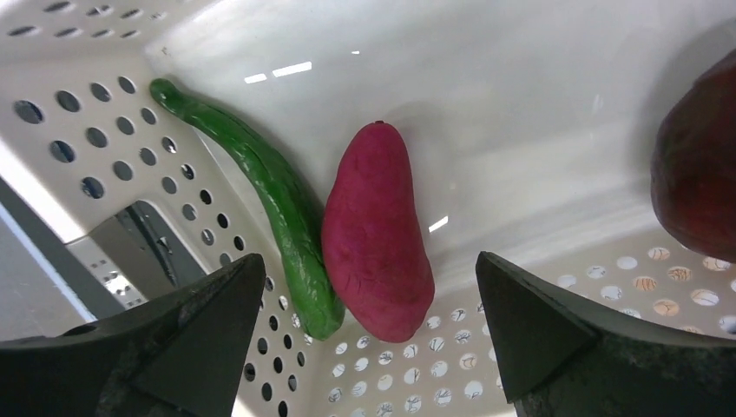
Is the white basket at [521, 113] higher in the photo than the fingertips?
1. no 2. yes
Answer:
2
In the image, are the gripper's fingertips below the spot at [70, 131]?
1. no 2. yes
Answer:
2
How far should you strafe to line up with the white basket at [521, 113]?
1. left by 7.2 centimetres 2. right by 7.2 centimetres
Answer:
2
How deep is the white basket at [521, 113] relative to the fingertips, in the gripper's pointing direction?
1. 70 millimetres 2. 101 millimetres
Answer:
1
